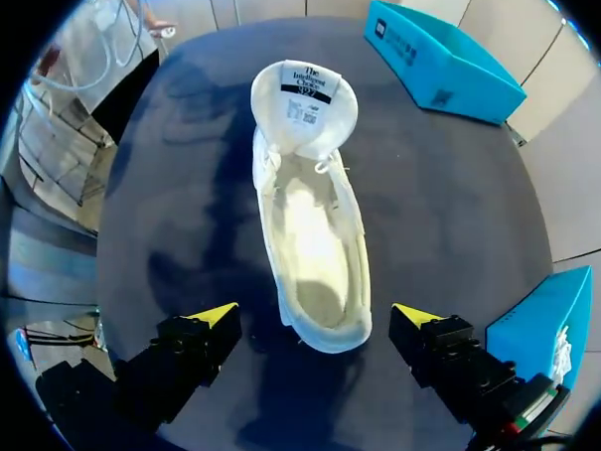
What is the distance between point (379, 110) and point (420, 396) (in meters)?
0.46

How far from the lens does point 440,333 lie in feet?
0.19

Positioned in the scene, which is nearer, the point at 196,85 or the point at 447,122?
the point at 447,122

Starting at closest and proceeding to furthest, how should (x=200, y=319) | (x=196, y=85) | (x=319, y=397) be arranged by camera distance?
(x=200, y=319)
(x=319, y=397)
(x=196, y=85)

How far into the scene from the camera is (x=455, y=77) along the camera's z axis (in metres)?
0.22

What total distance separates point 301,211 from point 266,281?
0.09 m

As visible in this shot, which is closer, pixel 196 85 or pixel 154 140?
pixel 154 140

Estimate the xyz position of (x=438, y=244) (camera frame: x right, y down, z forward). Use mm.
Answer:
(186, 25, 238)

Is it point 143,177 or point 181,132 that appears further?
point 181,132

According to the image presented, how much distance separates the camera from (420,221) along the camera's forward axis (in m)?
0.25

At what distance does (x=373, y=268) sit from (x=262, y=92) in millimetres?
213

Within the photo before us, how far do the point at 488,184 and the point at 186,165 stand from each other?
1.708ft

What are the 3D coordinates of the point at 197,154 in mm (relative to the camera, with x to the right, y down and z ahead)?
(-163, -111, 287)

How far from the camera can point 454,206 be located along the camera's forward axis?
25.2cm

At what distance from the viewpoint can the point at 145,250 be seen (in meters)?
0.25

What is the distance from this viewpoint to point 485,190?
25.9 cm

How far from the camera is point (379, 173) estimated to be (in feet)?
0.88

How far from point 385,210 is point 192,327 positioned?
247 millimetres

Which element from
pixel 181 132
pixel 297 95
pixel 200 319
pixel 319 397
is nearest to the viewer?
pixel 200 319

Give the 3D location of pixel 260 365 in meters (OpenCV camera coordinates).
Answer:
(-0.050, 0.164, 0.205)

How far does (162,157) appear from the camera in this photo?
29.1 centimetres

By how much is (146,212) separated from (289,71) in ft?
0.96

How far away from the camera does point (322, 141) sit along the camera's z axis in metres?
0.15
